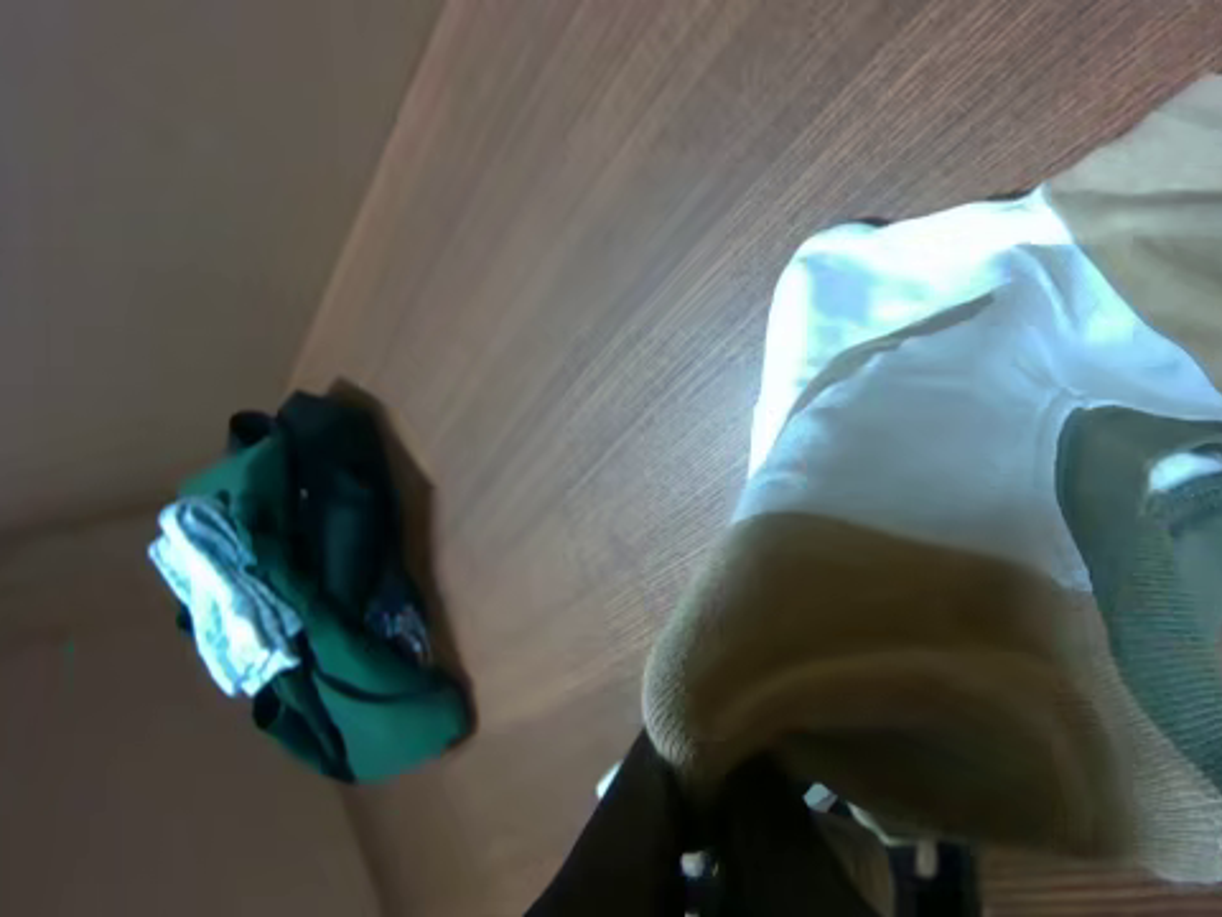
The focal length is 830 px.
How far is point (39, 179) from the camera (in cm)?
45.8
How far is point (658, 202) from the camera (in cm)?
37.3
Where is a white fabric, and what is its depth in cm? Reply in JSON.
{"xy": [248, 625], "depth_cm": 57.9}
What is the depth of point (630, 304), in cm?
39.9
